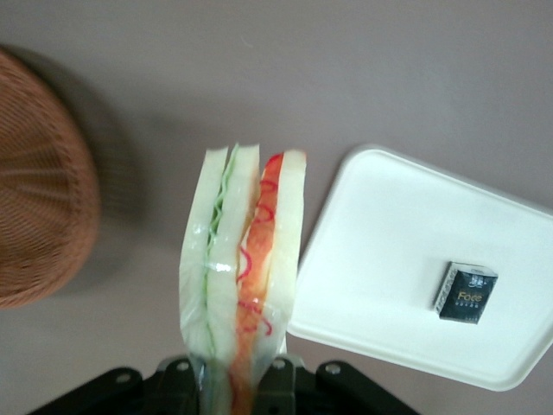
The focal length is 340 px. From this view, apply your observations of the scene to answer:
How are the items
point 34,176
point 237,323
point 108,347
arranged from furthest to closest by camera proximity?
point 108,347, point 34,176, point 237,323

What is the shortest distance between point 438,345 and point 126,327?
435mm

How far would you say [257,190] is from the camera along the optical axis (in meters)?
0.14

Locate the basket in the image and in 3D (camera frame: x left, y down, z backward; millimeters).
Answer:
(34, 207), at (278, -4, -379)

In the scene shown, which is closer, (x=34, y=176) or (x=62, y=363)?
(x=34, y=176)

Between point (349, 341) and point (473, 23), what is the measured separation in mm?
407

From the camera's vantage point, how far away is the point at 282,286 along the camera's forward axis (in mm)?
121

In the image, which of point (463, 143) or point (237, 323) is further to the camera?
point (463, 143)

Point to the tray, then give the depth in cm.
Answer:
(389, 242), 41.7 cm

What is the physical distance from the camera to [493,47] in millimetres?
348

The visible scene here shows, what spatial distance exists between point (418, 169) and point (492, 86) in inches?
4.50

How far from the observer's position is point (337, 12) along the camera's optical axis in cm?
33.4

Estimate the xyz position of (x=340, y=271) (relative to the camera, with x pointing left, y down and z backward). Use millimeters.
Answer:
(-78, 77, -429)

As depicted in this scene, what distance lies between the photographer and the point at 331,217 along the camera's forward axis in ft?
1.33

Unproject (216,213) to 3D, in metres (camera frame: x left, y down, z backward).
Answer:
(0.024, 0.001, -0.130)

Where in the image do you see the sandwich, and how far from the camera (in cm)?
(242, 277), 11.9 cm

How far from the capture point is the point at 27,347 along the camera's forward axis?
1.506 feet

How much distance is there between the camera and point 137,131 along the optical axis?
36.8cm

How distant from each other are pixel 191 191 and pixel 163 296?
0.15 m

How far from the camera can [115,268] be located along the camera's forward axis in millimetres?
422
